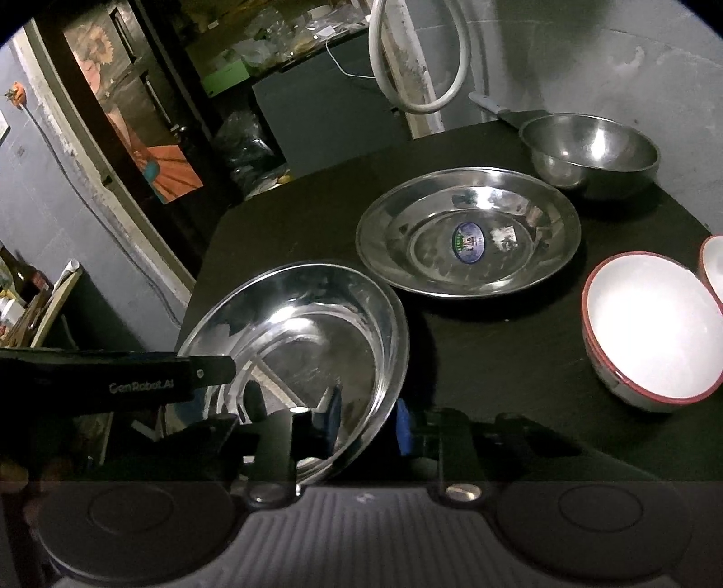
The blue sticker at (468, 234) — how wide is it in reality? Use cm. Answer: 2.4 centimeters wide.
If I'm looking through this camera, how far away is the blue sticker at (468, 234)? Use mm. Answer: Maybe 227 millimeters.
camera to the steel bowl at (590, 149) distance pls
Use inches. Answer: Roughly 8.4 inches.
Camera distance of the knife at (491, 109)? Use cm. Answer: The depth is 36.1 centimeters.
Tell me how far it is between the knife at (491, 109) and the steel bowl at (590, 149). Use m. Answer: About 0.196 meters.
